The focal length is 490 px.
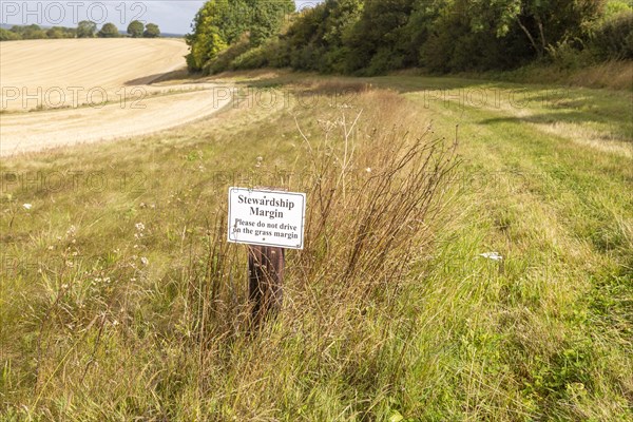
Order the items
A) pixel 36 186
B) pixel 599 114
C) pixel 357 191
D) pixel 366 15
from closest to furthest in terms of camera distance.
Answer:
pixel 357 191
pixel 36 186
pixel 599 114
pixel 366 15

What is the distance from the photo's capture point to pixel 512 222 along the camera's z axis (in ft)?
16.4

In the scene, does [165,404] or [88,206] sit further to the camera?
[88,206]

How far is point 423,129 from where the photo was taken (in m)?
8.98

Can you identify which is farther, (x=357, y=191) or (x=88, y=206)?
(x=88, y=206)

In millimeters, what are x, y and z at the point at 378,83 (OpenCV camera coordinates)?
(3553, -7318, 28125)

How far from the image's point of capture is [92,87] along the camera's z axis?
145ft

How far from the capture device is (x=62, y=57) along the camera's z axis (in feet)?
217

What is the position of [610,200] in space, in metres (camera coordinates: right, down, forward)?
(3.19, -0.11, 5.30)

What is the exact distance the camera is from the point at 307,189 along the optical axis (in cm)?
378

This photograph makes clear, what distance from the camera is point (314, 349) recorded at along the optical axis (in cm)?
269

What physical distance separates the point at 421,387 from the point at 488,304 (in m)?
1.07

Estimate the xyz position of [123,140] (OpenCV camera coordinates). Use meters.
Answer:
(-5.62, -2.05, 14.27)

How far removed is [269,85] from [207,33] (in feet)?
105

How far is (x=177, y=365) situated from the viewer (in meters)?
2.55

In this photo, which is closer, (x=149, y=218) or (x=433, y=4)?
(x=149, y=218)

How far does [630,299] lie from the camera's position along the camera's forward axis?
11.1 feet

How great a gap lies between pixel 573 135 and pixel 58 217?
914 cm

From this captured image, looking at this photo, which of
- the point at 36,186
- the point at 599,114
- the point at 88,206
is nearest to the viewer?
the point at 88,206

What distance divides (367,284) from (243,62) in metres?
55.7

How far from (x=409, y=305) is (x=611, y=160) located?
555 cm

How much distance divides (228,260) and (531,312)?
206 cm

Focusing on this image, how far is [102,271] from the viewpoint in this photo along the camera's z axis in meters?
3.72
